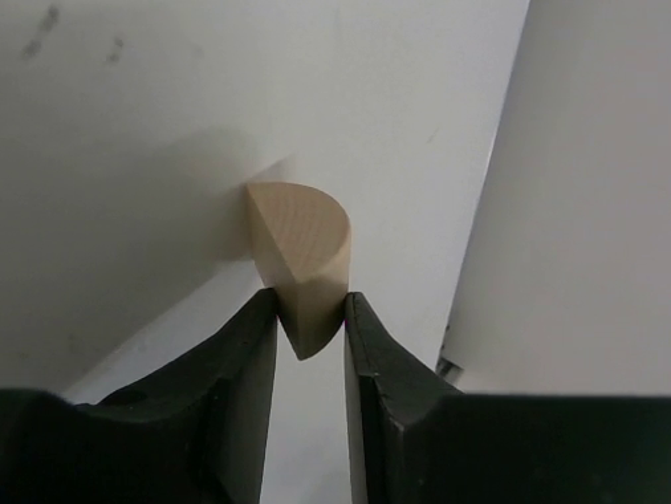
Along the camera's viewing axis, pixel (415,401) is 7.4cm out.
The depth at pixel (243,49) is 12.5cm.
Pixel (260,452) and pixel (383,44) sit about 13.9cm from each other.
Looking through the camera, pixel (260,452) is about 12.2cm away.
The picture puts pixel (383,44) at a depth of 18.2cm.
